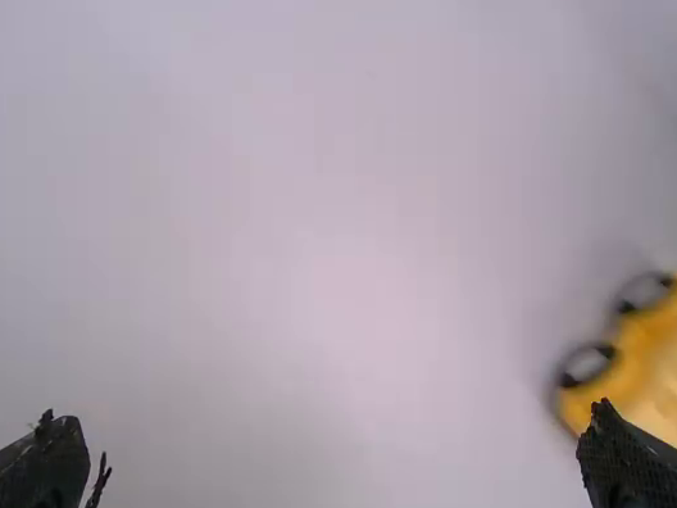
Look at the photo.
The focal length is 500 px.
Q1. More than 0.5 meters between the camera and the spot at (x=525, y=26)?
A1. Nope

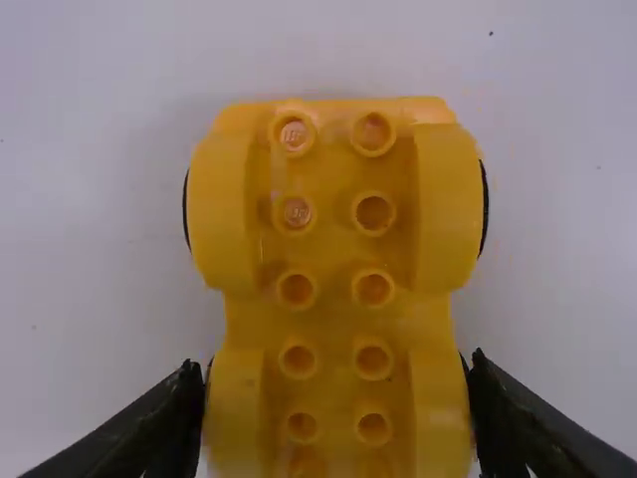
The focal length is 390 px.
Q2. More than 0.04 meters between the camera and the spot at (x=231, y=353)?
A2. Yep

